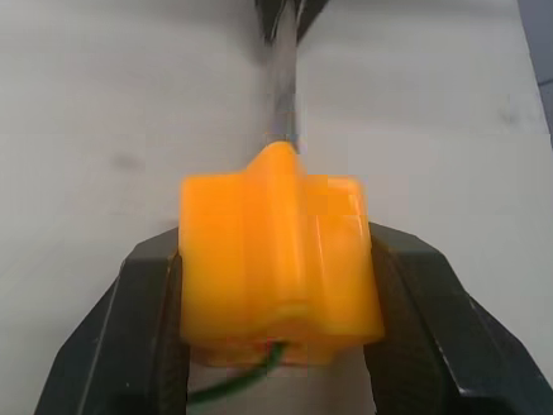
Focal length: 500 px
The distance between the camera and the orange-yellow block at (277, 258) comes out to 75 mm.
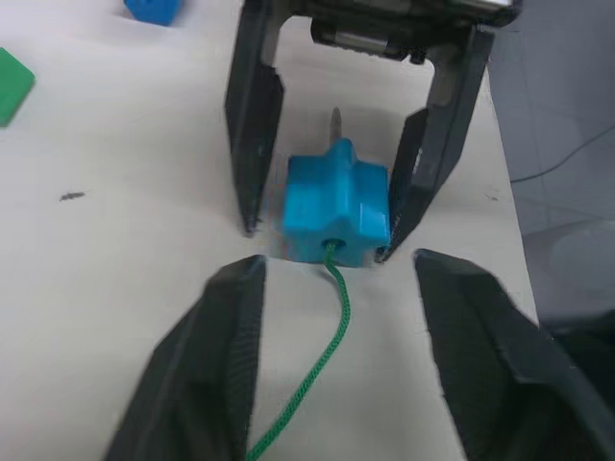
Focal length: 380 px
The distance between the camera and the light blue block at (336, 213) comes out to 107 mm.
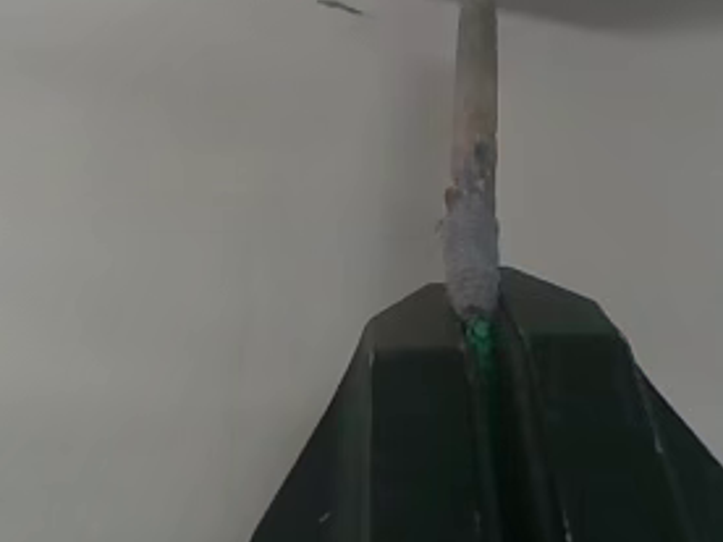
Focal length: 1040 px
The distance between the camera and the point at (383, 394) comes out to 74 mm.
